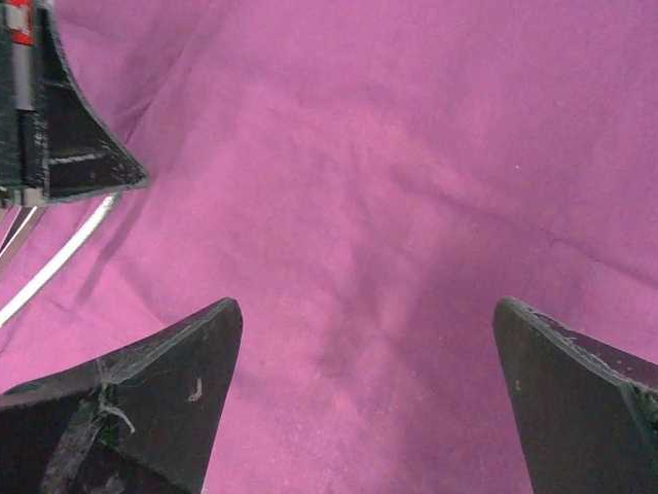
Query: What depth does the camera see pixel [560, 461] at (inches)? Use a full sentence.
Result: The estimated depth of pixel [560, 461] from the camera is 3.7 inches.
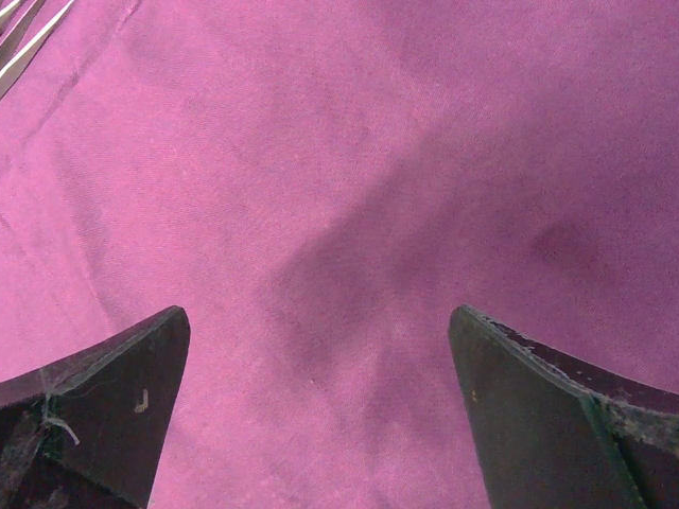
Query: What depth does the camera see pixel [529, 116] at (inches)? Use a full sentence.
Result: The estimated depth of pixel [529, 116] from the camera is 6.7 inches.
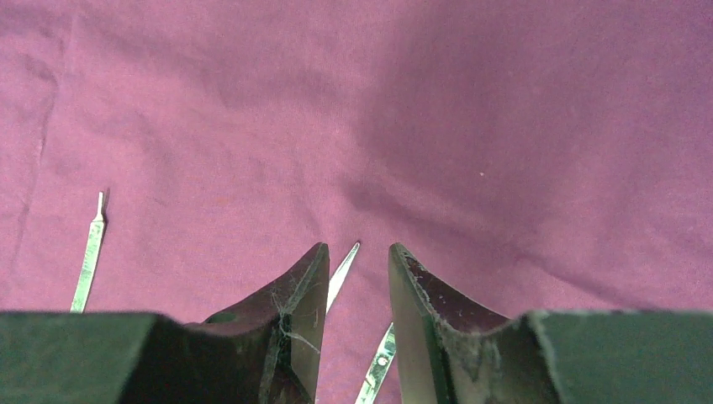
Query: What depth does the camera see pixel [564, 81] at (inches)? Use a full sentence.
Result: The estimated depth of pixel [564, 81] from the camera is 7.8 inches.
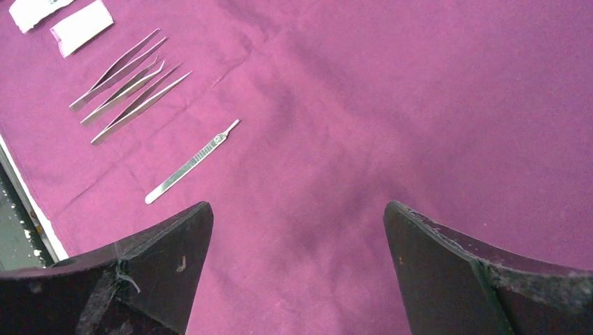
Query: What depth does the camera see pixel [322, 170] at (inches)? Use a full sentence.
Result: The estimated depth of pixel [322, 170] from the camera is 11.1 inches.
